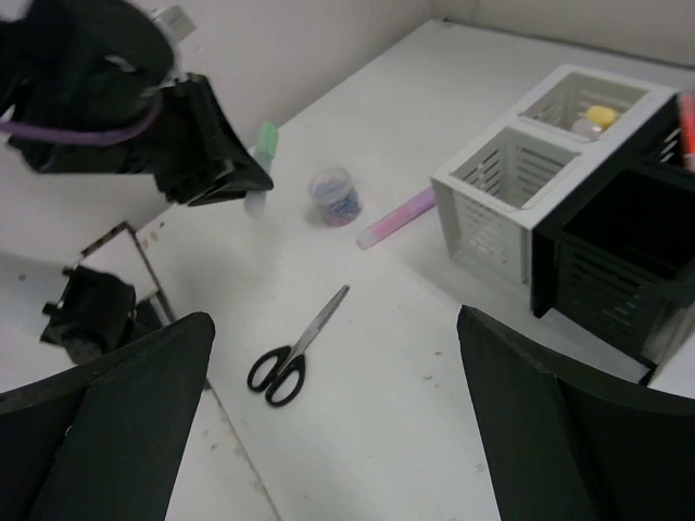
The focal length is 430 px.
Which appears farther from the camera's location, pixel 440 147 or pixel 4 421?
pixel 440 147

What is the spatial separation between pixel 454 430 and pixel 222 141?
315mm

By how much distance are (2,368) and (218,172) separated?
54.0 centimetres

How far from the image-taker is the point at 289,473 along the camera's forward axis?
397 mm

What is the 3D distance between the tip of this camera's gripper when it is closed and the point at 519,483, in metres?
0.075

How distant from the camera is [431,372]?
41.1 cm

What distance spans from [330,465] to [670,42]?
2.207 feet

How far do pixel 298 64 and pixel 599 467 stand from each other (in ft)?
2.711

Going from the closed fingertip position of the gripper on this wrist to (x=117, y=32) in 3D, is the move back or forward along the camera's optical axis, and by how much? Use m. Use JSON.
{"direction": "forward", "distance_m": 0.085}

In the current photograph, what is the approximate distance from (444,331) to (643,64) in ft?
1.538

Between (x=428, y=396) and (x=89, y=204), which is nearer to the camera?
(x=428, y=396)

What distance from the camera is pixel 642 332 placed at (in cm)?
31.5

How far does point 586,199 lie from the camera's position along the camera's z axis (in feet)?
1.033

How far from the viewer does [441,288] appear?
18.24 inches

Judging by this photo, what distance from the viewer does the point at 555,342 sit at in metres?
0.388

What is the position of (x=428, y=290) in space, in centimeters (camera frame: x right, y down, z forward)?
(8.6, 2.9, 46.7)

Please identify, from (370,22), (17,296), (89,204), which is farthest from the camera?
(370,22)

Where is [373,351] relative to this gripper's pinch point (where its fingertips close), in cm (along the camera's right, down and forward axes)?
(2.9, 7.2, 29.6)

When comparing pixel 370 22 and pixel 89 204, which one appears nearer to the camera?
pixel 89 204

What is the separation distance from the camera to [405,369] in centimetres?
42.1

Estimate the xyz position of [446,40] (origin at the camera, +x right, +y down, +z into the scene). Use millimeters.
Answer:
(176, -404, 772)

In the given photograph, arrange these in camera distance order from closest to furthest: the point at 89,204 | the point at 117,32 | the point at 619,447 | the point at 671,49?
the point at 619,447 → the point at 117,32 → the point at 671,49 → the point at 89,204

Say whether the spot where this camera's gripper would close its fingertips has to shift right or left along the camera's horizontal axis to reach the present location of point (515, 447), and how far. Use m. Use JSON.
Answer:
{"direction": "right", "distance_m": 0.044}

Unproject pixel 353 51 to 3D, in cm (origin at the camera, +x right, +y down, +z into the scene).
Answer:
(0.7, -41.1, 82.7)

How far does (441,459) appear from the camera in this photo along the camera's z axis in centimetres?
36.2

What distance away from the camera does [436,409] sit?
15.29 inches

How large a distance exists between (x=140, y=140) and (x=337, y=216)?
28.8cm
